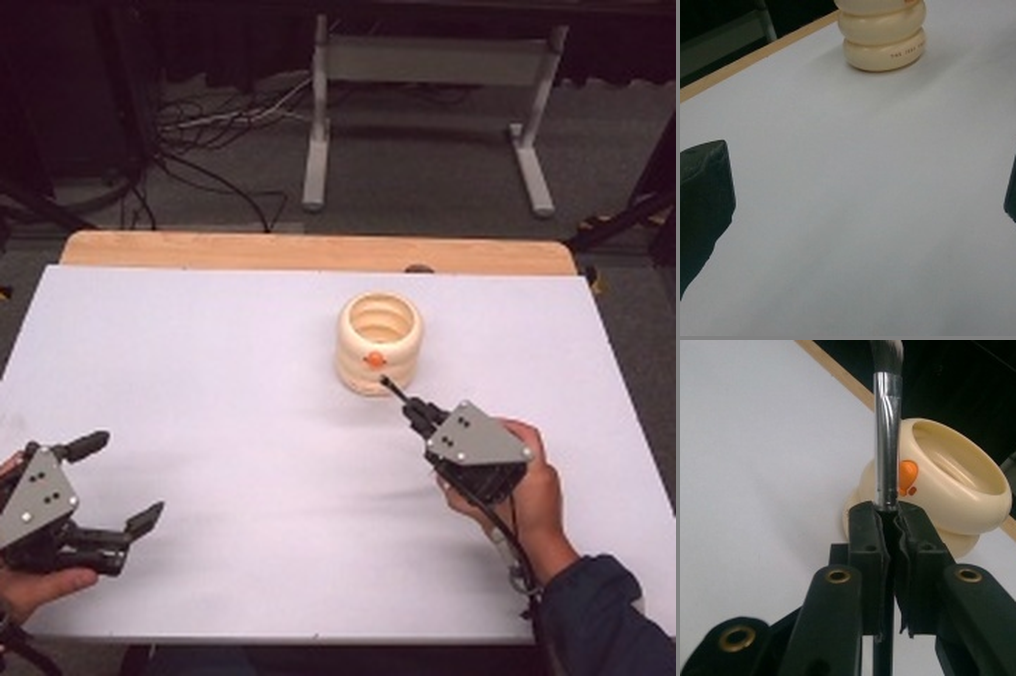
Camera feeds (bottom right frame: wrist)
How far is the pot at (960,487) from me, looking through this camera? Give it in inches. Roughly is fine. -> 7 in or so.
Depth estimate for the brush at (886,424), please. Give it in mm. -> The depth is 94 mm.
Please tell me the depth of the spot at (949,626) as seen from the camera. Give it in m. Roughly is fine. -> The camera is 0.07 m from the spot at (949,626).
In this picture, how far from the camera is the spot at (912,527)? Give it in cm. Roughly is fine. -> Depth: 9 cm.
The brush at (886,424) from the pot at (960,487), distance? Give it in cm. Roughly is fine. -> It's about 10 cm.
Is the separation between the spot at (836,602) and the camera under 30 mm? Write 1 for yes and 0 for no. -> 0
